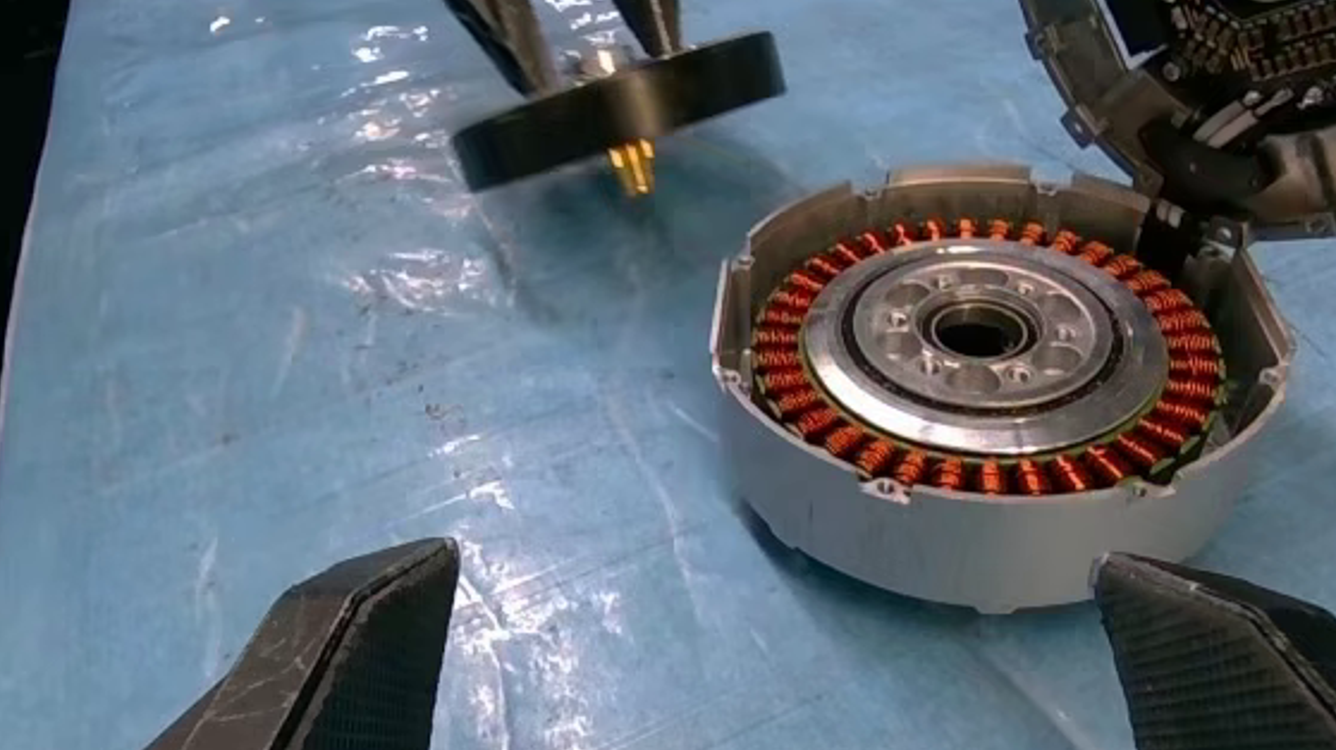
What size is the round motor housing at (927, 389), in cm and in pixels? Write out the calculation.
Physical size ≈ 8.4 cm
Opposite edges: (722, 389), (1282, 389)
Apparent size = 1282 − 722 = 560 px
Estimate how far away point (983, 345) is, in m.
0.172
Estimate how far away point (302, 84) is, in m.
0.364
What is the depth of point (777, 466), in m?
0.150
